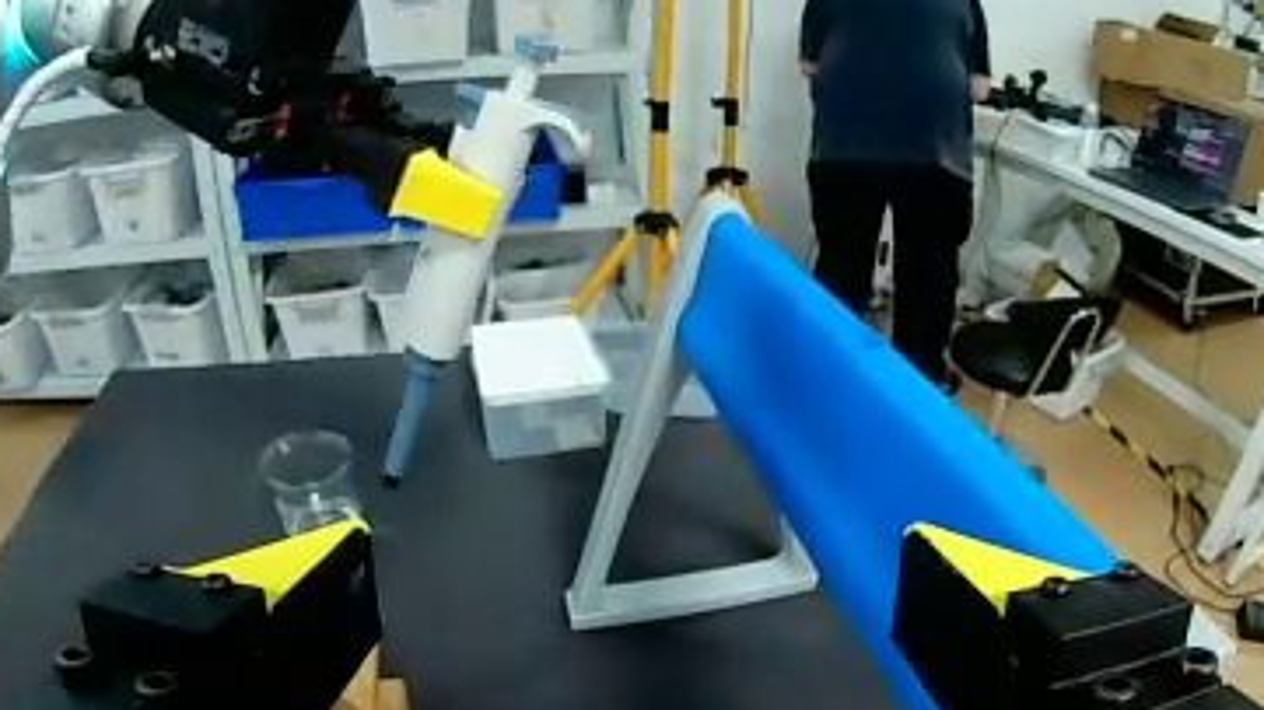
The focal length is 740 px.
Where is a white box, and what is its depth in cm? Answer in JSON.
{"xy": [537, 368], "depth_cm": 61.0}
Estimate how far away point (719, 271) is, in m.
0.326
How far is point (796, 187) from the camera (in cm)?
264.3
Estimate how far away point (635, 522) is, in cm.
52.8
